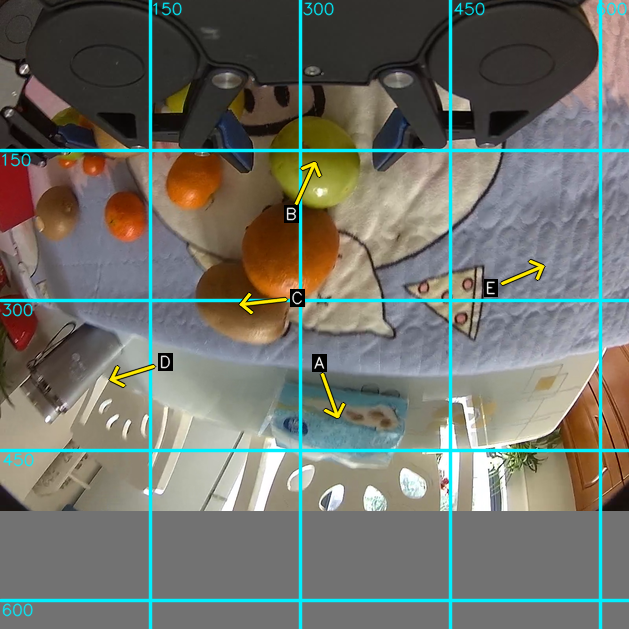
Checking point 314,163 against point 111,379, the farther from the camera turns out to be point 111,379.
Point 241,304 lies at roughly 17.7 cm from the camera.
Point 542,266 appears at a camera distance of 15.1 cm.
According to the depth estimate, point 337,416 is 24.0 cm from the camera.
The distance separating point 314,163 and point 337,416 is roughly 23.4 cm.
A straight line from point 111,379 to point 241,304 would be 52.9 cm long.
